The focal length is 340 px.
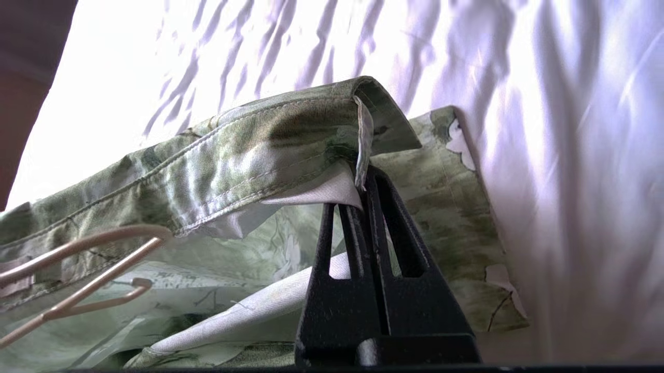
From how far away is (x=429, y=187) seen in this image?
0.274m

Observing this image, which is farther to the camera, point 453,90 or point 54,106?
point 54,106

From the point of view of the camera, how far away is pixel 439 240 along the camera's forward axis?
0.264 metres

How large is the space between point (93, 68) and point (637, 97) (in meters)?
0.768

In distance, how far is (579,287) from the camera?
8.79 inches

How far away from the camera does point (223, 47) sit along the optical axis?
1.450ft

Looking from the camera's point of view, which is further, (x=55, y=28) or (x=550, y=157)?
(x=55, y=28)

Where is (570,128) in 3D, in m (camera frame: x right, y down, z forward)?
(0.165, -0.042, 0.232)

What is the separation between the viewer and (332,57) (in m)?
0.358

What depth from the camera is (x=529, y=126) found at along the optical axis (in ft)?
0.798

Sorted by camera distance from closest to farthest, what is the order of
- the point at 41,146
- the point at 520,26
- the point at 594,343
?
the point at 594,343 < the point at 520,26 < the point at 41,146

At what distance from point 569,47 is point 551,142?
7.4cm

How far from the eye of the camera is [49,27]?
116.8cm

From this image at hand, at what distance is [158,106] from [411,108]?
0.374 m

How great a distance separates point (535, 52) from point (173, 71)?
45.5 centimetres

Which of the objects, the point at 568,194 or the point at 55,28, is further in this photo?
the point at 55,28

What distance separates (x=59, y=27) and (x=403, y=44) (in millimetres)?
1438

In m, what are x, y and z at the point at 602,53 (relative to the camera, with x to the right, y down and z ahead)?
(0.189, -0.095, 0.234)

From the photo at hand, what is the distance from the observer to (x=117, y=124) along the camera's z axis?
549 millimetres

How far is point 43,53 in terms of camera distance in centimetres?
117.1

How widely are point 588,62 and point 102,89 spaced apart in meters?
0.692

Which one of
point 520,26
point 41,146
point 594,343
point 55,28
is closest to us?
point 594,343

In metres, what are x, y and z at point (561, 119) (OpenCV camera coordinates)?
(0.160, -0.048, 0.235)
